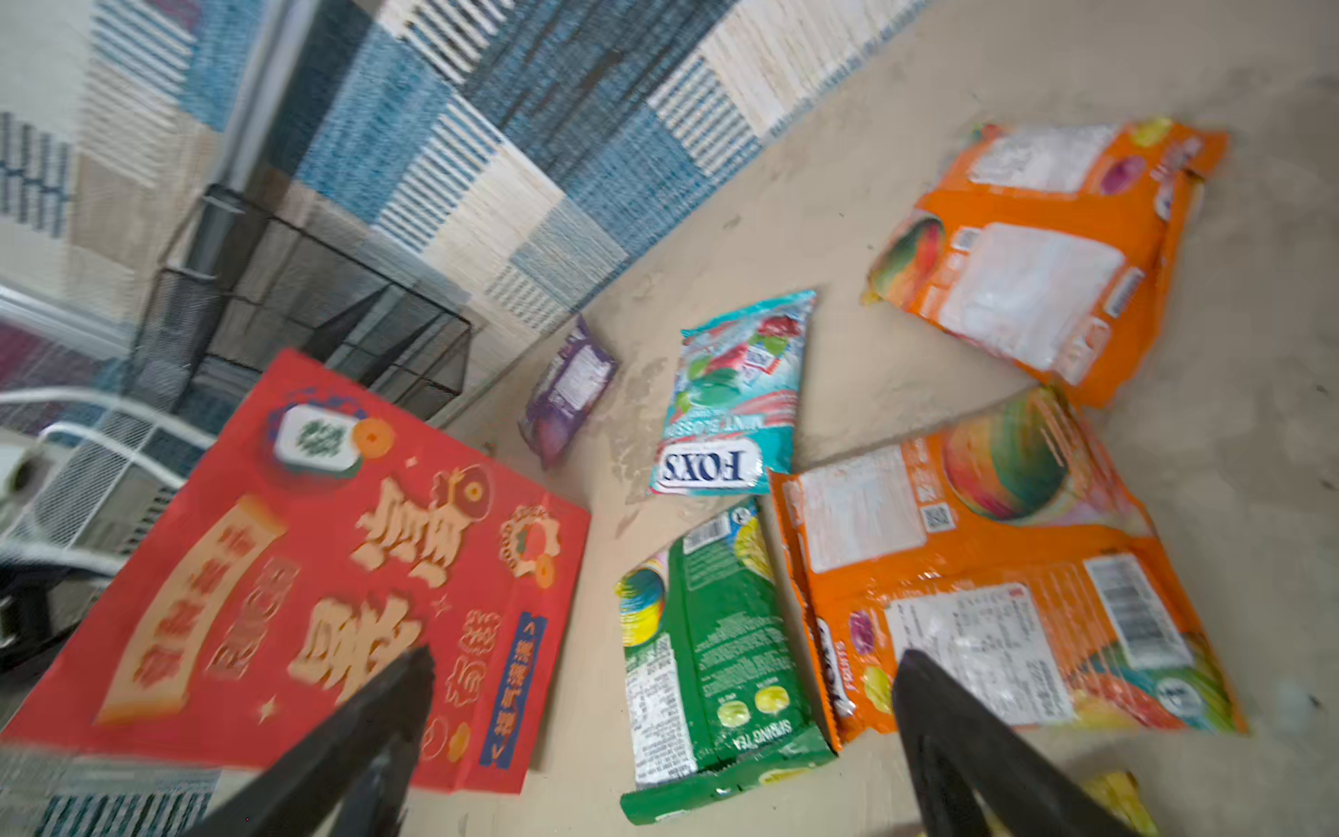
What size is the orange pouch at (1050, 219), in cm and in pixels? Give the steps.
True size ≈ 12.5 cm
Edges: (947, 170), (1171, 278)
Apparent size = sqrt((1171 - 947)^2 + (278 - 170)^2) = 249 px
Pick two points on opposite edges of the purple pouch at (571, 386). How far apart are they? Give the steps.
True size ≈ 13.5 cm
Edges: (533, 450), (597, 344)
Apparent size = sqrt((597 - 533)^2 + (450 - 344)^2) = 124 px
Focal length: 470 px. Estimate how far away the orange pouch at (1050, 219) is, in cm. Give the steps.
Depth = focal length * true size / apparent size = 470 * 12.5 / 249 = 23.6 cm
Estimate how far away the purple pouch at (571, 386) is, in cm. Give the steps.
Depth = focal length * true size / apparent size = 470 * 13.5 / 124 = 51.2 cm
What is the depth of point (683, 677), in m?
0.281
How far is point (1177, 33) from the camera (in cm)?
26.5
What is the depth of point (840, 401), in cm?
31.9
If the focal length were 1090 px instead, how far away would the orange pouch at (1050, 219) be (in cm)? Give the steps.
Depth = focal length * true size / apparent size = 1090 * 12.5 / 249 = 54.7 cm
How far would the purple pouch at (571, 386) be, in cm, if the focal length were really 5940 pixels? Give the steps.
Depth = focal length * true size / apparent size = 5940 * 13.5 / 124 = 646.7 cm
